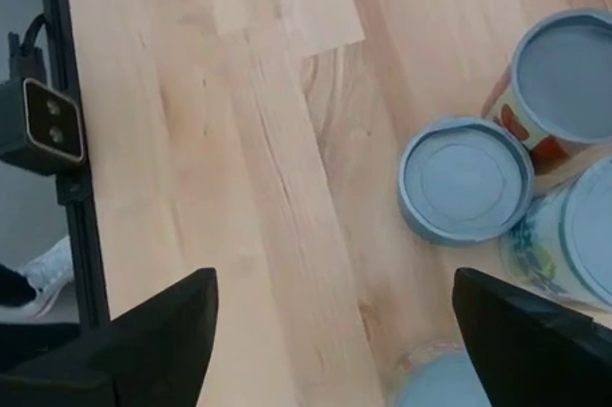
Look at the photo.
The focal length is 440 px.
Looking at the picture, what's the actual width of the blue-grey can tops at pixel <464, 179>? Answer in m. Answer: 0.064
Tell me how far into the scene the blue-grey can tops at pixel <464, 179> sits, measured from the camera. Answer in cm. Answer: 22.0
